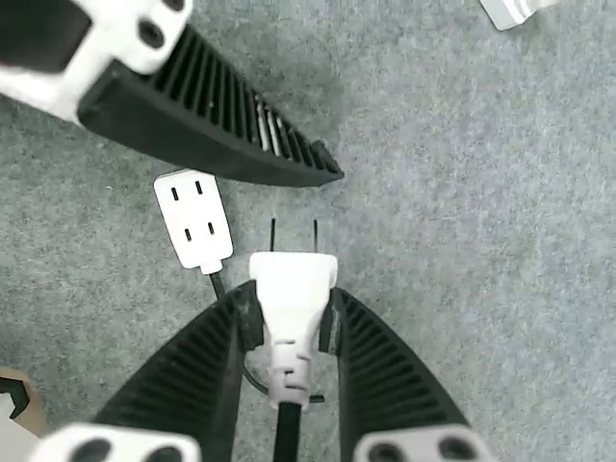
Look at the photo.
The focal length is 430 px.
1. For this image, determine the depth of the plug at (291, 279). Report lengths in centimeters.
approximately 11.5 cm
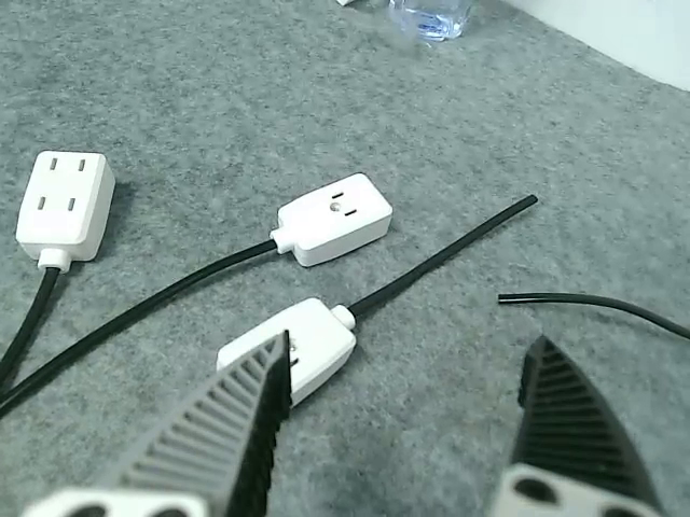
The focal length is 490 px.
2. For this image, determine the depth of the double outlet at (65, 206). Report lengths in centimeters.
approximately 20.5 cm
